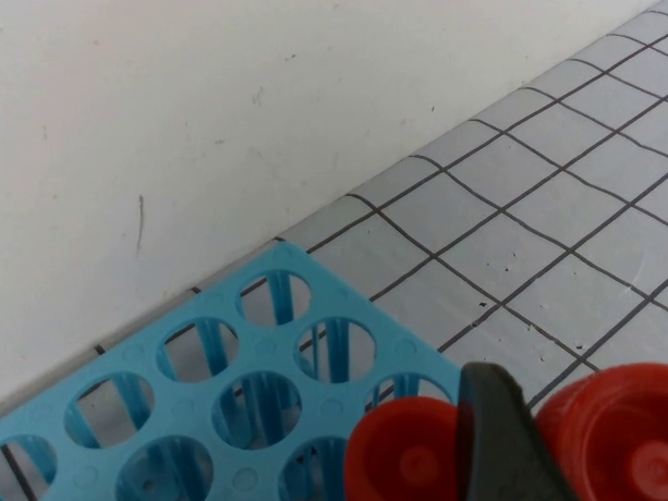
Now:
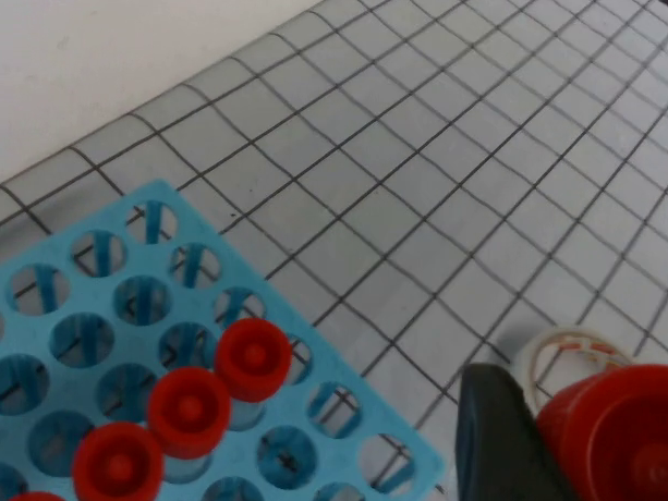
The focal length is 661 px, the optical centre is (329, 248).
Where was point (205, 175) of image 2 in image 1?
[440, 256]
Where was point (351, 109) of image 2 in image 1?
[642, 155]
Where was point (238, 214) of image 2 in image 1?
[490, 302]
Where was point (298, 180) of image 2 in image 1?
[576, 251]
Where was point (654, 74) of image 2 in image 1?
out of view
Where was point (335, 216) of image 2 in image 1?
[644, 297]
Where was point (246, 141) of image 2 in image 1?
[494, 209]
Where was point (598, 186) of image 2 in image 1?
out of view
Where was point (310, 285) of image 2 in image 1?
hidden
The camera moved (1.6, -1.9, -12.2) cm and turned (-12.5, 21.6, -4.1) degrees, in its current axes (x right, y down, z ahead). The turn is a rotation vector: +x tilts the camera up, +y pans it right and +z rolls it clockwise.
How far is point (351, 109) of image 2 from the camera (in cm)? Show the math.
Match in image 1: (642, 155)
Lens distortion: small
With the camera's turn undone = (642, 155) rotated by (12.5, -21.6, 4.1) degrees = (390, 30)
Disparity in y = 30 - 109 = -79 px
Pixels from centre = 30 - 248 = -218 px
Depth = (focal length × move down - pixels from centre × move ahead) / disparity = (661 × (-1.9) - (-218) × (-12.2)) / (-79) = (-1255.9 - 2659.6) / (-79) = -3915.5 / (-79) = 49.6 cm
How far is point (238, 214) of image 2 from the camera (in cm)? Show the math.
Match in image 1: (490, 302)
Lens distortion: small
With the camera's turn undone = (490, 302) rotated by (12.5, -21.6, 4.1) degrees = (238, 158)
Disparity in y = 158 - 214 = -56 px
Pixels from centre = 158 - 248 = -90 px
Depth = (focal length × move down - pixels from centre × move ahead) / disparity = (661 × (-1.9) - (-90) × (-12.2)) / (-56) = (-1255.9 - 1098) / (-56) = -2353.9 / (-56) = 42.0 cm
